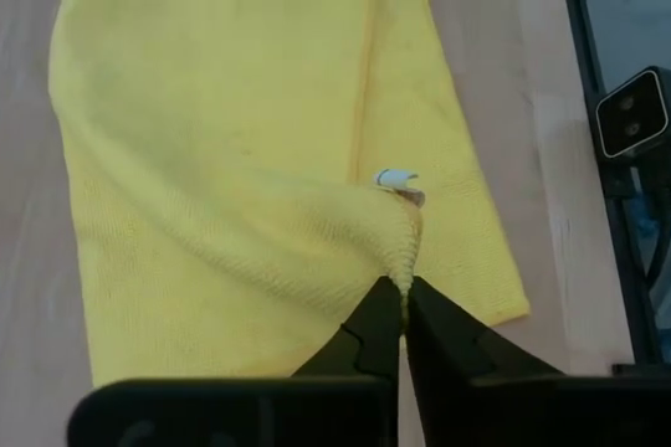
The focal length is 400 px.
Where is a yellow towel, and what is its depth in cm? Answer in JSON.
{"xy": [241, 104], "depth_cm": 22.3}
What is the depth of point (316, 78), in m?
0.239
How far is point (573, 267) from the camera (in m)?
0.239
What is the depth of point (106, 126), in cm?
20.2
